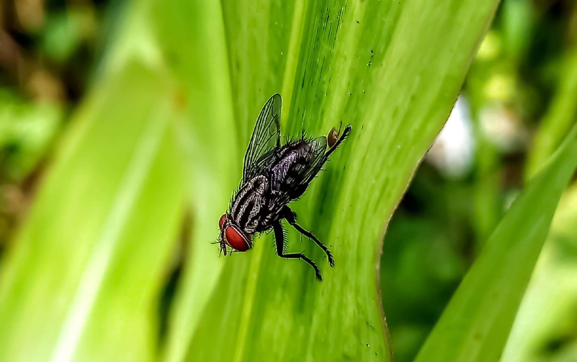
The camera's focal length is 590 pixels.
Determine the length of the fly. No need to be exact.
0.01 meters.
